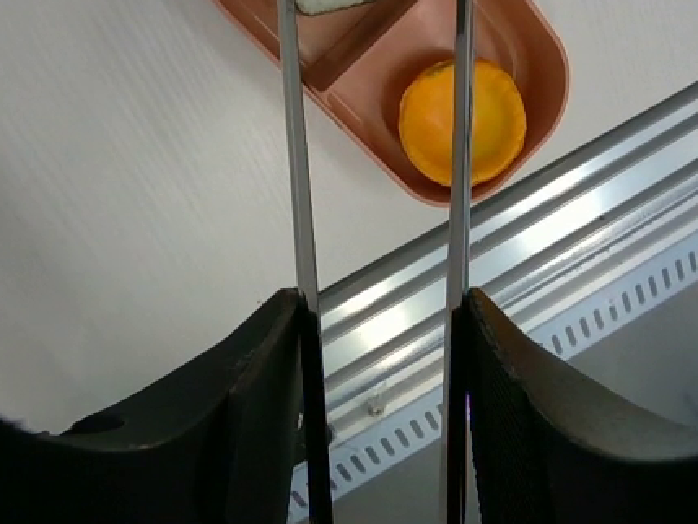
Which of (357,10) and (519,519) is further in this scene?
(357,10)

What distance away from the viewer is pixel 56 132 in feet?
0.962

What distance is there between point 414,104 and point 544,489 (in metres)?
0.250

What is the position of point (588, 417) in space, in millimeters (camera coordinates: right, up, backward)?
(29, -19, -78)

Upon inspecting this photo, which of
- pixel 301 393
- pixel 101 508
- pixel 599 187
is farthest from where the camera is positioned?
pixel 599 187

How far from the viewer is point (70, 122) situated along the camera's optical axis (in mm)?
293

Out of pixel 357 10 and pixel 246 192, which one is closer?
pixel 357 10

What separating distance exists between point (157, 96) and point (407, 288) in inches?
6.89

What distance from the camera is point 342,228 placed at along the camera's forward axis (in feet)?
1.150

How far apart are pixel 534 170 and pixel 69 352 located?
27.5 centimetres

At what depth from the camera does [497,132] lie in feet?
1.016

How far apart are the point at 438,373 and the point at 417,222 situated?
4.17 inches

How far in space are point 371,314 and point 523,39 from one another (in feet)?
0.573

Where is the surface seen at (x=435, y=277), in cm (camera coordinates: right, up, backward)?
(5.1, -0.9, -37.8)

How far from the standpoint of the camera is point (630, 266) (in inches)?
16.16

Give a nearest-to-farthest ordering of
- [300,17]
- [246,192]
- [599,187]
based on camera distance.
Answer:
1. [300,17]
2. [246,192]
3. [599,187]

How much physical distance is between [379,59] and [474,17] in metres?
0.053

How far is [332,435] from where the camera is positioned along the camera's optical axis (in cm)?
40.5

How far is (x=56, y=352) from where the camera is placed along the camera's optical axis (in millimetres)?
341

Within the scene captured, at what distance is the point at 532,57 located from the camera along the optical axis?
0.313 m

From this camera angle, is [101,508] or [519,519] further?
[519,519]

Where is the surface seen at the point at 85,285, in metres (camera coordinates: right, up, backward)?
(-0.133, -0.012, -0.329)

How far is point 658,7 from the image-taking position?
33.9 centimetres
